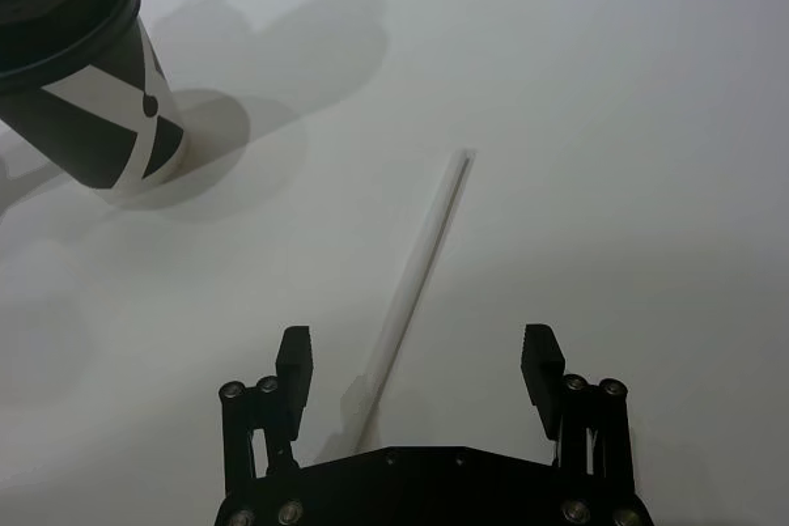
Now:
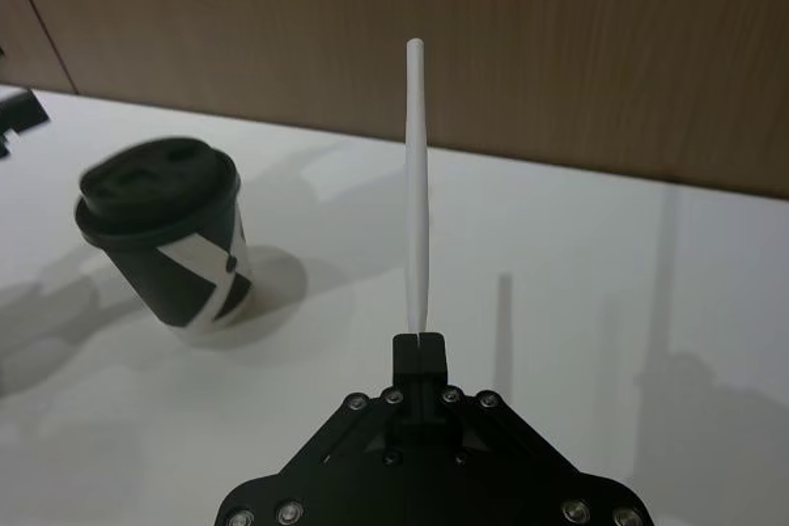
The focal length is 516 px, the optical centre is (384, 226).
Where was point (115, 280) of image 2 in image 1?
[22, 146]
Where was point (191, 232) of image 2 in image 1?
[85, 64]
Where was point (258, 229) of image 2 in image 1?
[185, 70]
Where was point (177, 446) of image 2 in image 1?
[124, 315]
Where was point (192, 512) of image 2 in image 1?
[151, 379]
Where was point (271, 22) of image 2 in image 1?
out of view
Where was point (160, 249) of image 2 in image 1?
[47, 89]
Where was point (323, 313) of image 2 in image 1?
[272, 156]
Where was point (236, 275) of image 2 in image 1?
[159, 119]
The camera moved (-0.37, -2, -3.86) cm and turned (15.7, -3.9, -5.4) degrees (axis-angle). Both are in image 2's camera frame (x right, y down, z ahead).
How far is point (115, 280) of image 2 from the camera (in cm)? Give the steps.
Same point in image 1: (22, 146)
Lens distortion: small
Without the rotation = (22, 146) rotated by (-15.7, 3.9, 5.4) degrees = (78, 258)
Shift in x = 78 - 115 = -37 px
Pixels from centre = 78 - 384 = -306 px
Depth = (focal length * move right - pixels from centre * move ahead) / shift = (516 * (-0.37) - (-306) * (-3.86)) / (-37) = (-190.92 - 1181.16) / (-37) = -1372.08 / (-37) = 37.1 cm
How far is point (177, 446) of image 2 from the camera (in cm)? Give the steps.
Same point in image 1: (124, 315)
Lens distortion: small
Without the rotation = (124, 315) rotated by (-15.7, 3.9, 5.4) degrees = (133, 440)
Shift in x = 133 - 177 = -44 px
Pixels from centre = 133 - 384 = -251 px
Depth = (focal length * move right - pixels from centre * move ahead) / shift = (516 * (-0.37) - (-251) * (-3.86)) / (-44) = (-190.92 - 968.86) / (-44) = -1159.78 / (-44) = 26.4 cm
